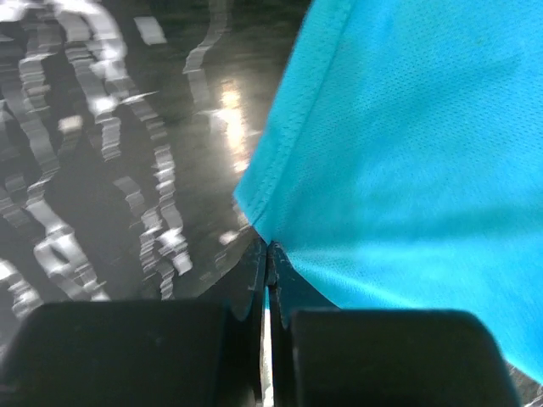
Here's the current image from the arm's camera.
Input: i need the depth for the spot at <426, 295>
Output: 14.4 centimetres
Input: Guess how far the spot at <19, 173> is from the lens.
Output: 17.0 centimetres
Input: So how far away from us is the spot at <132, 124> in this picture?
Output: 14.8 centimetres
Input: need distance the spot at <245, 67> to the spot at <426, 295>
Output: 12.3 centimetres
